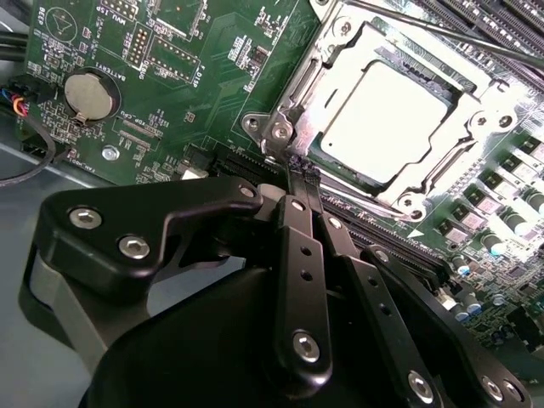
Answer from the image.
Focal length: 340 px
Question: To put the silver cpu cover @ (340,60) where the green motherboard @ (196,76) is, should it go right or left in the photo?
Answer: left

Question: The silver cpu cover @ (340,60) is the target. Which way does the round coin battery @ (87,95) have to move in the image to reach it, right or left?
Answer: right

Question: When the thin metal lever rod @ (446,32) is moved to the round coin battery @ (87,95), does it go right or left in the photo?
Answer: left

